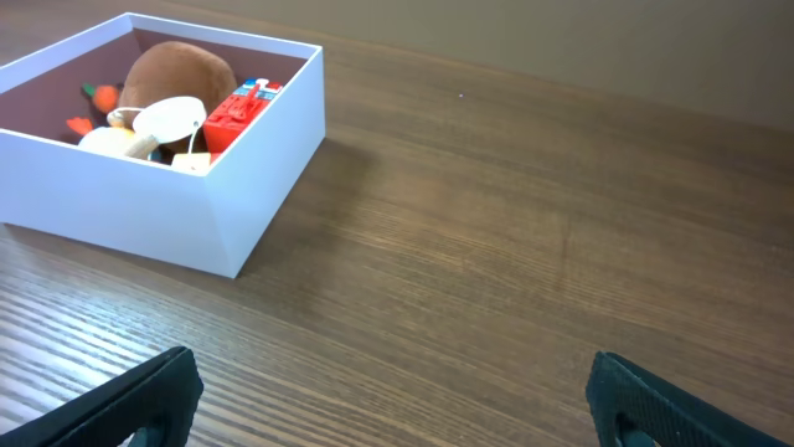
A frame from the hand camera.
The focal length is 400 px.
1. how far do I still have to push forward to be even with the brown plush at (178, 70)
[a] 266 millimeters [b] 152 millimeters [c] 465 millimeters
[a]
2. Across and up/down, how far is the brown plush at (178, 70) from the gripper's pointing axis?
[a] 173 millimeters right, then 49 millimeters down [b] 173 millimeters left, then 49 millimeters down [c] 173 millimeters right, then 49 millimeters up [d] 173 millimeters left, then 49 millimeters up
[d]
